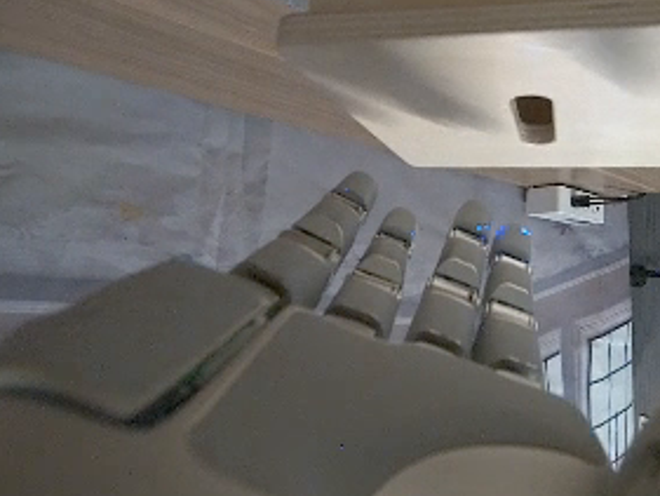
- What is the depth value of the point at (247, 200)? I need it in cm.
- The depth is 60.7cm.
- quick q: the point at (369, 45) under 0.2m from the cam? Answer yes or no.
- yes
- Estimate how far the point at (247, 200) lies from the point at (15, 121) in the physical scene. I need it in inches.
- Roughly 7.9in.
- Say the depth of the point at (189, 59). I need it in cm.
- Close to 48.5cm.
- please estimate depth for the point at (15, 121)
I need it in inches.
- Close to 20.4in.
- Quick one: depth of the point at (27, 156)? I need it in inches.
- That's 20.5in.
